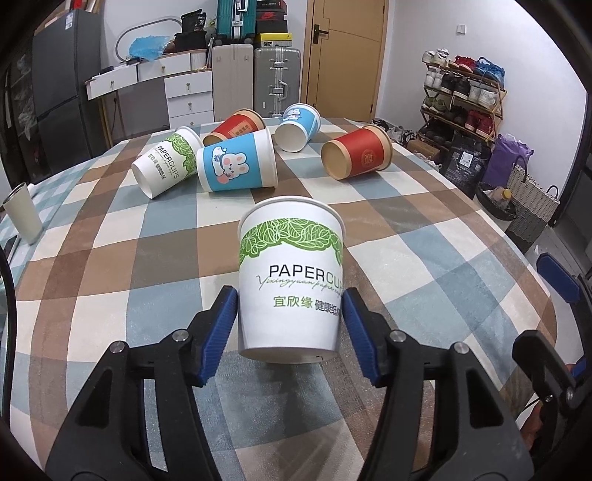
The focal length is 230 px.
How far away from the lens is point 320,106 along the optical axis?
218.7 centimetres

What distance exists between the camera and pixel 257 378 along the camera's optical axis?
13.2cm

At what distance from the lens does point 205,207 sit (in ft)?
0.878

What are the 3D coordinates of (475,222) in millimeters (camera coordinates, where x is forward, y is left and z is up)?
(286, -309, 16)

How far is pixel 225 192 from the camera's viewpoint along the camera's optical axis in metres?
0.293

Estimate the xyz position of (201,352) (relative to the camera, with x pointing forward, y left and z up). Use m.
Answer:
(0.068, 0.031, -0.042)

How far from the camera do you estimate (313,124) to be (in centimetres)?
39.7

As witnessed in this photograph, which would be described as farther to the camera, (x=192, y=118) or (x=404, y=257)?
(x=192, y=118)

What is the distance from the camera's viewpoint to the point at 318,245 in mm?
114

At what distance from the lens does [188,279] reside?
189 mm

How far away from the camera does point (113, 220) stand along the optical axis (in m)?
0.238

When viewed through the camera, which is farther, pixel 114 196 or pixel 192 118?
pixel 192 118

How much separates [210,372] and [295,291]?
51 mm

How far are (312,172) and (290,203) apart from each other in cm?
24.0

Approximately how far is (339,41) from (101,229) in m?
2.603

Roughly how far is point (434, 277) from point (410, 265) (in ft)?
0.101

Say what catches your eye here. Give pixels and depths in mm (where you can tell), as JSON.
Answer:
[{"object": "white leaf cup", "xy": [167, 167], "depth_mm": 260}, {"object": "grey tumbler", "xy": [22, 213]}, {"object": "green leaf band", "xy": [290, 233]}, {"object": "red cup", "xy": [357, 157], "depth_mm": 299}, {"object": "blue rabbit cup", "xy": [237, 165], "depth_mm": 253}]

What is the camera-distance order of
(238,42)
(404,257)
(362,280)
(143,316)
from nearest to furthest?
(143,316)
(362,280)
(404,257)
(238,42)
